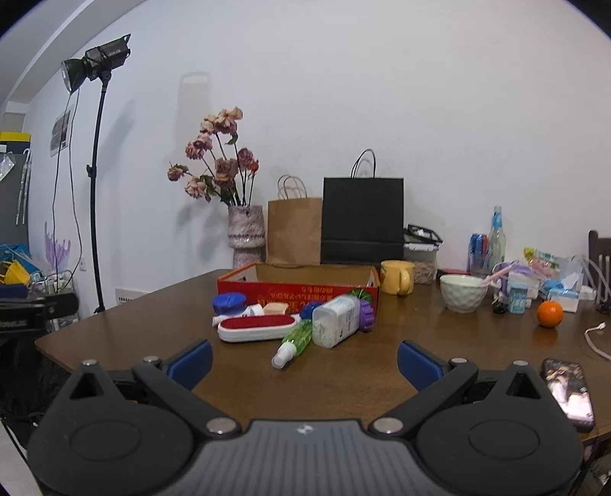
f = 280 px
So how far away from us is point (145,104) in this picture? ~108.3 centimeters
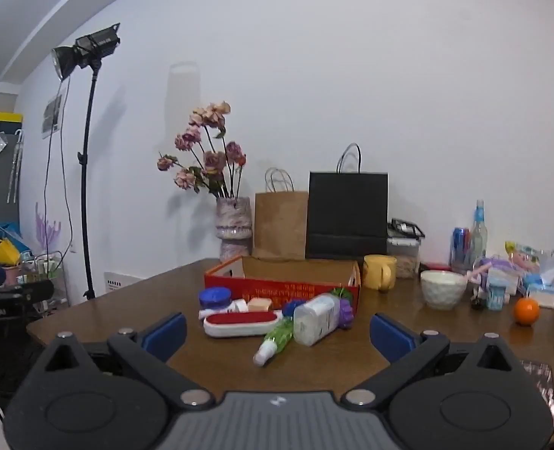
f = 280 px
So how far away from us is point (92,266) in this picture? ~145.1 centimeters
